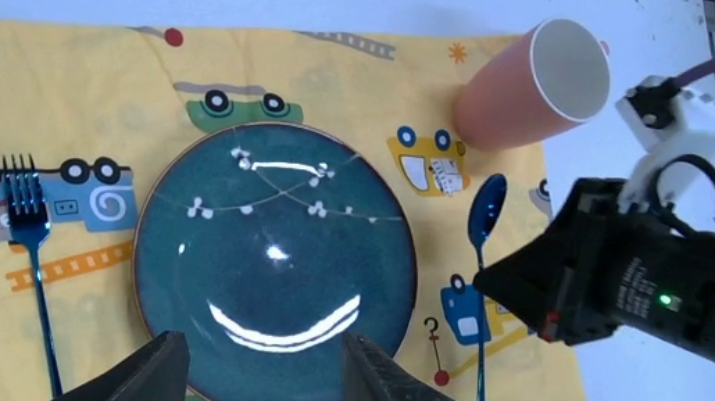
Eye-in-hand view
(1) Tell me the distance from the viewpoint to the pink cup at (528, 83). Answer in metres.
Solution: 0.392 m
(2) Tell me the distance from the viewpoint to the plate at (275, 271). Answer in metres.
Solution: 0.403 m
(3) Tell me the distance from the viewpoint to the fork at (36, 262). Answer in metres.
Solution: 0.352 m
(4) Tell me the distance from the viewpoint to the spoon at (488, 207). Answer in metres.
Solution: 0.394 m
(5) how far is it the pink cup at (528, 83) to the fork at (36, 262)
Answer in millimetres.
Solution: 366 mm
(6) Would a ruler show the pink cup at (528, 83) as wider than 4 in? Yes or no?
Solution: no
